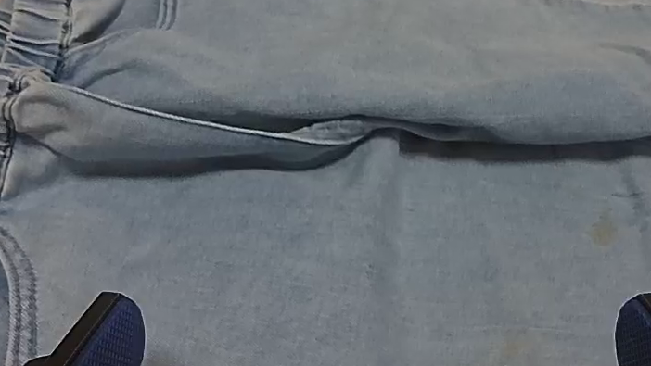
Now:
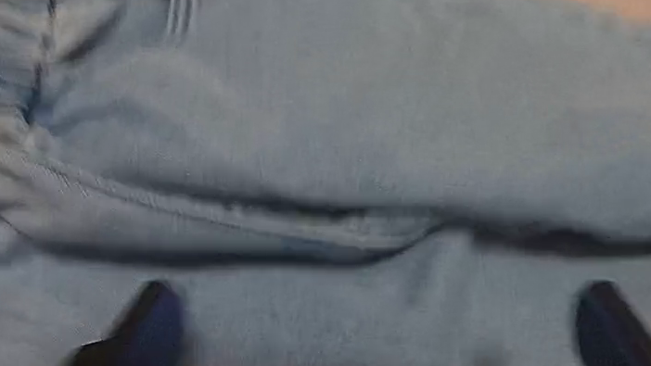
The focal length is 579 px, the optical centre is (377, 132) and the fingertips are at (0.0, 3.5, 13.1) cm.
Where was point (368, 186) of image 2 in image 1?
[315, 101]
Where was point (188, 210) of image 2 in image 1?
[188, 120]
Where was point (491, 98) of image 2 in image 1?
[412, 42]
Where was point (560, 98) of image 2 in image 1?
[476, 44]
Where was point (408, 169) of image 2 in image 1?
[345, 89]
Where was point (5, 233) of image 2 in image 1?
[44, 157]
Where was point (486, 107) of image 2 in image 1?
[407, 46]
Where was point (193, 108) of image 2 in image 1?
[184, 62]
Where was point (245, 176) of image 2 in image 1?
[224, 101]
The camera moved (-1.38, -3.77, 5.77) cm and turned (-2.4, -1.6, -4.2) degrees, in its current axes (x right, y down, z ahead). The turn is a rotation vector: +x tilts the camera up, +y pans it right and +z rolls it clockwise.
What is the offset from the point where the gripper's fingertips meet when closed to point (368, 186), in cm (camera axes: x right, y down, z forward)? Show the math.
Same point in image 1: (315, 101)
Lens distortion: small
With the camera's turn undone = (315, 101) rotated by (2.4, 1.6, 4.2) degrees = (334, 73)
Shift in y = 73 - 186 = -113 px
Pixels from centre = 73 - 132 = -59 px
Depth = (focal length * move down - pixels from centre * move ahead) / shift = (579 * (-3.77) - (-59) * 5.77) / (-113) = (-2182.83 - (-340.43)) / (-113) = -1842.4 / (-113) = 16.3 cm
Right of the camera = (x - centre x) * depth / focal length = (368 - 377) * 16.3 / 579 = -0.3 cm
Down from the camera = (y - centre y) * depth / focal length = (186 - 132) * 16.3 / 579 = 1.5 cm
Offset = (right, down, depth) - fingertips = (-0.3, 1.5, 16.3) - (0.0, 3.5, 13.1) = (-0.3, -2.0, 3.2) cm
If I closed now, would that point be between the fingertips? no
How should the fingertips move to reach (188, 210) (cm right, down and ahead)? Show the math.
Same point in image 1: (188, 120)
Lens distortion: small
With the camera's turn undone = (188, 120) rotated by (2.4, 1.6, 4.2) degrees = (208, 83)
Shift in y = 83 - 210 = -127 px
Pixels from centre = 83 - 132 = -49 px
Depth = (focal length * move down - pixels from centre * move ahead) / shift = (579 * (-3.77) - (-49) * 5.77) / (-127) = (-2182.83 - (-282.73)) / (-127) = -1900.1 / (-127) = 15.0 cm
Right of the camera ~ -5.1 cm
Down from the camera ~ 2.1 cm
Offset = (right, down, depth) - fingertips = (-5.1, 2.1, 15.0) - (0.0, 3.5, 13.1) = (-5.1, -1.4, 1.9) cm
If I closed now, would that point be between the fingertips? no
